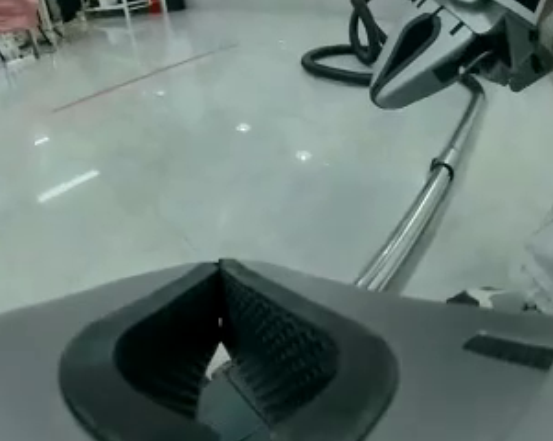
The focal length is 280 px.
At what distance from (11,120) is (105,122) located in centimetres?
45.1

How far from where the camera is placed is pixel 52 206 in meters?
0.424

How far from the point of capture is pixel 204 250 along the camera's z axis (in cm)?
39.7

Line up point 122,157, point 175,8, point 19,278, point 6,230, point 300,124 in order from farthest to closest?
point 175,8 > point 300,124 > point 122,157 > point 6,230 > point 19,278

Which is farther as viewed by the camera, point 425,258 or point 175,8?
point 175,8

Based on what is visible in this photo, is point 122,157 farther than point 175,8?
No

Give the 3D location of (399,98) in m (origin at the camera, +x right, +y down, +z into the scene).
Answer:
(0.109, -0.096, 0.218)

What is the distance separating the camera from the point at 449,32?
172mm

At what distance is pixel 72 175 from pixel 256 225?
16.05 inches

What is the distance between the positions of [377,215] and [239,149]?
0.958 feet

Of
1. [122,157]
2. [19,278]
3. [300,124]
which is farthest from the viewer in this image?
[300,124]

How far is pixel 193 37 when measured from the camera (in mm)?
1307

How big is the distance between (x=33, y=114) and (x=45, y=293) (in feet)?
2.526

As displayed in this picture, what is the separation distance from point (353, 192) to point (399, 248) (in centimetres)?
12.5

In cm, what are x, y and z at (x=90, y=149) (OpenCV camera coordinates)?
(-43.7, -14.6, 54.7)

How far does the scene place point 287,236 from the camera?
0.419 m

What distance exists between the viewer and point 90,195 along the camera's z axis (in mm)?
451

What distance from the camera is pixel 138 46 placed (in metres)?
1.251

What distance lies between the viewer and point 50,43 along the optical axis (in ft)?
5.262

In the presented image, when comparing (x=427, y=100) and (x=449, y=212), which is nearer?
(x=449, y=212)

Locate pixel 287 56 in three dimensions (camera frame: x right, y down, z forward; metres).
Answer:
(0.068, -0.644, 0.982)

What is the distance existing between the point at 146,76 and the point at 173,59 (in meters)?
0.199

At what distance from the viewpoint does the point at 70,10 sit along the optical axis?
2785mm
